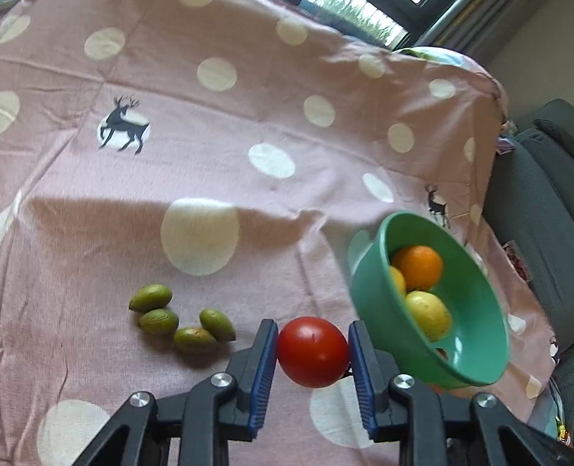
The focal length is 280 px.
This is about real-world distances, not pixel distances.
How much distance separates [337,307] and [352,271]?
75 mm

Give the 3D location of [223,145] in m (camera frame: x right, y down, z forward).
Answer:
(-0.082, -0.113, 0.338)

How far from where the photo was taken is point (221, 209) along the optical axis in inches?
9.09

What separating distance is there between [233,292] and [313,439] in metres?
0.131

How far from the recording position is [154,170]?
10.06 inches

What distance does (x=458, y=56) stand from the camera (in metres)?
0.585

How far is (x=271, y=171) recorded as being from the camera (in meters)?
0.349

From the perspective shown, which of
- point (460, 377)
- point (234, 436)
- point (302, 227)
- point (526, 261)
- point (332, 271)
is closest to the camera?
point (234, 436)

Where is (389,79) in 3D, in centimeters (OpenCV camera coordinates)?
(22.1, -35.7, 53.2)

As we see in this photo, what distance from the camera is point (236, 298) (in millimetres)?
215

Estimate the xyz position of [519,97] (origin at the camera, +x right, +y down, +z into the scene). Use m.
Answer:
(1.041, -0.679, 0.826)

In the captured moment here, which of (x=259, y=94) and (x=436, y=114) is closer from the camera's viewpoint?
(x=259, y=94)

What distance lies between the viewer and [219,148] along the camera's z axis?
13.04 inches

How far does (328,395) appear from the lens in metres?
0.179

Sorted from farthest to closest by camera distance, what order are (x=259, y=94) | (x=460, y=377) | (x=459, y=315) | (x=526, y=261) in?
(x=526, y=261) > (x=259, y=94) > (x=459, y=315) > (x=460, y=377)

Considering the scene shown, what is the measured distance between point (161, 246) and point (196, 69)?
0.313 m

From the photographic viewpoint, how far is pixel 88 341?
14.1 cm

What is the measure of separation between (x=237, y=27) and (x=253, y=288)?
448 millimetres

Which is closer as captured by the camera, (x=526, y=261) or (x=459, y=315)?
(x=459, y=315)

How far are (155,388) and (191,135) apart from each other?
0.934 ft

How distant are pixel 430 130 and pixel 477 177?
0.634ft

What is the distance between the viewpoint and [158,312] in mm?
167

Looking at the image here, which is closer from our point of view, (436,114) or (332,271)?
(332,271)
